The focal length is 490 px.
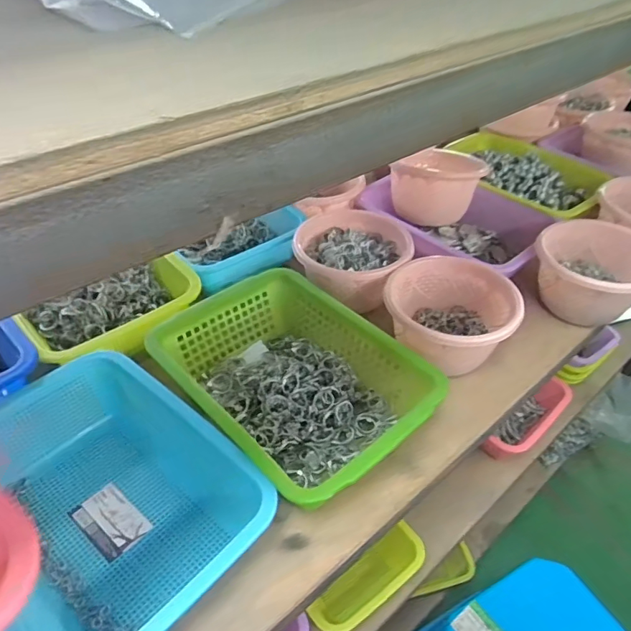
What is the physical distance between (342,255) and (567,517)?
1.299m

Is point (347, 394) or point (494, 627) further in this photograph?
point (494, 627)

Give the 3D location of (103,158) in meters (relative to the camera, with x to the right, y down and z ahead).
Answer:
(-0.052, -0.038, 0.126)

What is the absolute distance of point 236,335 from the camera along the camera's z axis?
1.921ft

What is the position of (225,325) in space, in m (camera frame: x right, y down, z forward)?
(-0.102, 0.012, 0.570)

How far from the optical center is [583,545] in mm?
1437

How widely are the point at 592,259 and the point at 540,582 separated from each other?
1.882 ft

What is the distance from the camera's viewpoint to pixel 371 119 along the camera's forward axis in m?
0.175

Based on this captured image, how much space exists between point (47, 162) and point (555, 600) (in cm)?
100.1

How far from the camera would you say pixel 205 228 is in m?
0.153

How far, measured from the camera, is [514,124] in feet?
3.016

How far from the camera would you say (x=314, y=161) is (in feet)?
0.555

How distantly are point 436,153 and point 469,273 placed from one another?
257 mm

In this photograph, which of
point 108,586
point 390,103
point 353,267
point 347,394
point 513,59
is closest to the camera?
point 390,103

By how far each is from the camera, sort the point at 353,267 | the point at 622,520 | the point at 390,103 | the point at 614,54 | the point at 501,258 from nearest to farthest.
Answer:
the point at 390,103, the point at 614,54, the point at 353,267, the point at 501,258, the point at 622,520

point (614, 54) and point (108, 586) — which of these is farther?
point (108, 586)

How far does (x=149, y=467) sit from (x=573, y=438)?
1.247 m

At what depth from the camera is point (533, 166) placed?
2.712ft

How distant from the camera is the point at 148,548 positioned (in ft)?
1.370

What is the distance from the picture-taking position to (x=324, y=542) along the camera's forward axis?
0.428 m

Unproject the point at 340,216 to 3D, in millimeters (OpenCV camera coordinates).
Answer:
(36, -138, 705)
